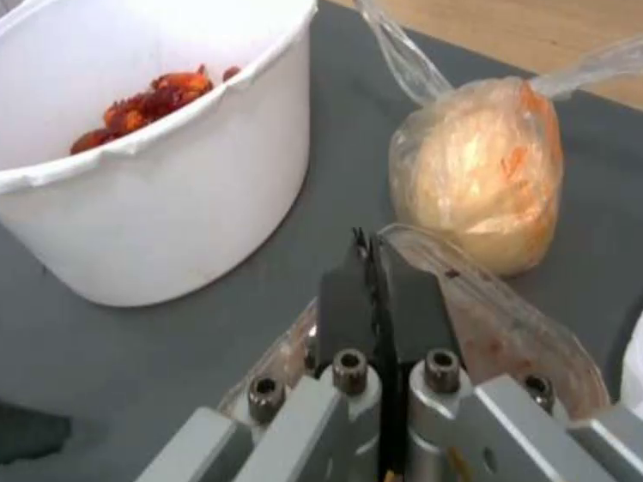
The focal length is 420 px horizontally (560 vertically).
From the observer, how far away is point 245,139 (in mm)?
216

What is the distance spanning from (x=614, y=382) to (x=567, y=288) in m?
0.042

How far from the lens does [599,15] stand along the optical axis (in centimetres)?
36.8

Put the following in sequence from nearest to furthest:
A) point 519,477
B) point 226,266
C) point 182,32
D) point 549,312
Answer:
point 519,477
point 549,312
point 226,266
point 182,32

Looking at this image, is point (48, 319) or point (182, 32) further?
point (182, 32)

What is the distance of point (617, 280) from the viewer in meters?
0.207

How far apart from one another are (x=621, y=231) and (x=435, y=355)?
195 millimetres

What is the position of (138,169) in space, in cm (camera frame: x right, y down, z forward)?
(-8.1, -2.4, 18.9)

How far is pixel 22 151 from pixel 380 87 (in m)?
0.265

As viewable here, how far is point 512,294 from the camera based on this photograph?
0.203 metres

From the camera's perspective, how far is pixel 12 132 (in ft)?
0.946

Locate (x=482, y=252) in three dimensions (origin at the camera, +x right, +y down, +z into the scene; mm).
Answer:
(80, 4, 205)

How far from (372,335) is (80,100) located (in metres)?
0.326

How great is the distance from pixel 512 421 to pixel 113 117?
347 millimetres

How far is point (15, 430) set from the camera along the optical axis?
0.563 ft

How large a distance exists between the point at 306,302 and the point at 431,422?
0.485ft

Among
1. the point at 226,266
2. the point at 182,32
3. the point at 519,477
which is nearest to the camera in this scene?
the point at 519,477

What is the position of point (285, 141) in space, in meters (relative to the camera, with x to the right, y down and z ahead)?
(-0.021, -0.044, 0.250)

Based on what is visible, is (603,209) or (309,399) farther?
(603,209)

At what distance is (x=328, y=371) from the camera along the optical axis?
9.3 centimetres

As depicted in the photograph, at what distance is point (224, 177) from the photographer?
0.715ft

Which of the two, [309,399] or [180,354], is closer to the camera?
[309,399]

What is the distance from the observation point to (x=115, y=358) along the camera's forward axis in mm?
233
